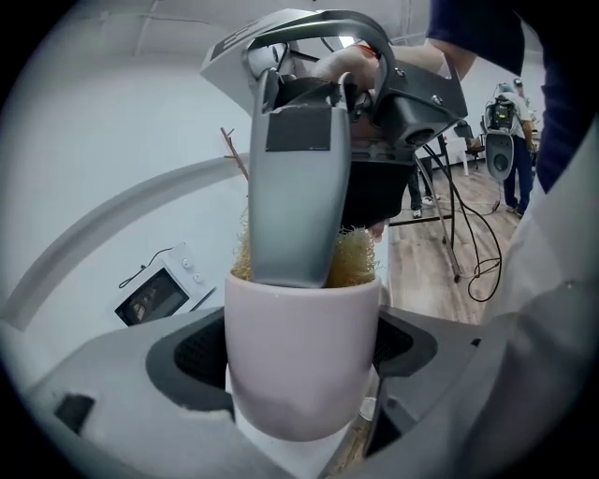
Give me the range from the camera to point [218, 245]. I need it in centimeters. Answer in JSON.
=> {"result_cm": 103.3}
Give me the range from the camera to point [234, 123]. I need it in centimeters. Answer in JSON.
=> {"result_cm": 110.5}
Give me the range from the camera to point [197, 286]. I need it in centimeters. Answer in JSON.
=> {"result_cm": 48.6}
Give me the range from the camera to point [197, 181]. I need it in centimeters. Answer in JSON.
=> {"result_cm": 94.9}
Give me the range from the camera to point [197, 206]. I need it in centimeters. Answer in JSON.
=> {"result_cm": 93.4}
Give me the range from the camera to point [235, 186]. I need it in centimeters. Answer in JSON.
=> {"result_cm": 122.2}
